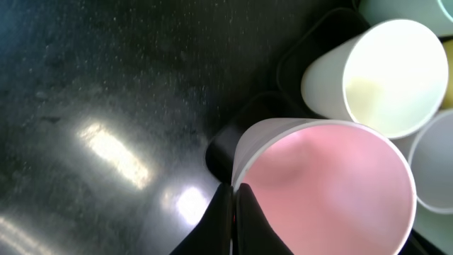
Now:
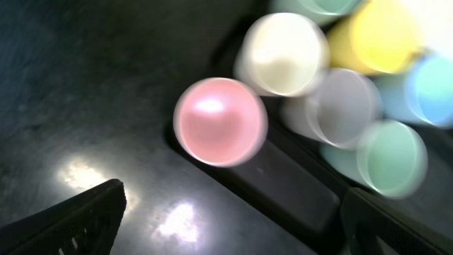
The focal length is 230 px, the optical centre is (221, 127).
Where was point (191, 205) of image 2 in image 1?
hidden
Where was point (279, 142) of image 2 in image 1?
hidden
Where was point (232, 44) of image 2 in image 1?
[301, 45]
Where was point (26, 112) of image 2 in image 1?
[44, 99]
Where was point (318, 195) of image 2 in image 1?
hidden
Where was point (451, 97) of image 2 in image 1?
out of view
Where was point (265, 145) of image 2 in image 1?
hidden
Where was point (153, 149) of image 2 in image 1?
[187, 162]
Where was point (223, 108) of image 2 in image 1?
[291, 140]
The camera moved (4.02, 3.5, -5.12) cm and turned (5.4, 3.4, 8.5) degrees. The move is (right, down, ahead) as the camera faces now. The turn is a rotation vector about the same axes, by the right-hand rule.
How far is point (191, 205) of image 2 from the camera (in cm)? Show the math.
Match in image 1: hidden, so can't triangulate
Depth by eye ≈ 27.9 cm
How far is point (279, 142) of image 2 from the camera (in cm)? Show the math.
Match in image 1: hidden, so can't triangulate
Depth by eye ≈ 29.5 cm
